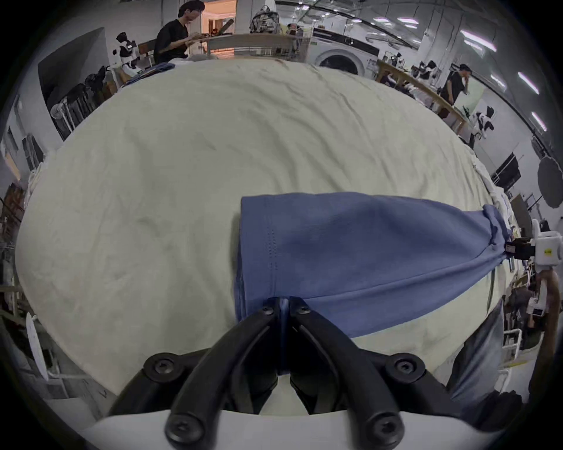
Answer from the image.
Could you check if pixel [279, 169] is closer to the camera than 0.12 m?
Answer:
No
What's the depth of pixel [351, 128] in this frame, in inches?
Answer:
It's 9.6 in away.
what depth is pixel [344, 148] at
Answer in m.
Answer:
0.212 m from the camera.
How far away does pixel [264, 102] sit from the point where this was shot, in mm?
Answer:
Close to 241 mm.
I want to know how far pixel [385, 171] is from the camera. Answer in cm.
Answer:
Pixel [385, 171] sits about 20.8 cm away.
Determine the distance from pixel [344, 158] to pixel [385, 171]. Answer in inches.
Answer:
I'd say 2.7 in.
